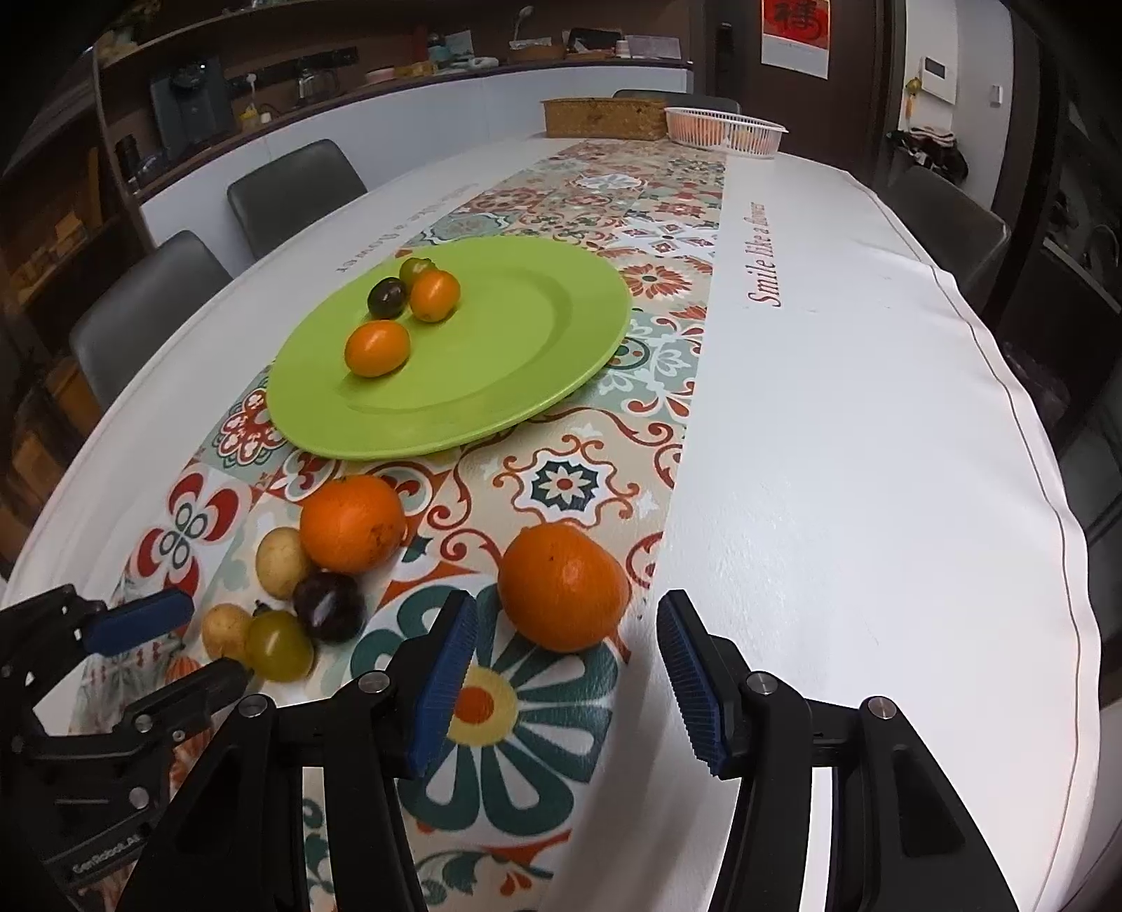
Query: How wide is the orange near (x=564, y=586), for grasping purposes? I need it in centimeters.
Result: 4.0
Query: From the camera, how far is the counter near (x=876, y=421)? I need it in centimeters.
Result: 18.8
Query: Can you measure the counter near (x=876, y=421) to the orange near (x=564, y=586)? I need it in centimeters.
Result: 19.2
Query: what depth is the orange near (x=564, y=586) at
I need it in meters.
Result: 0.113
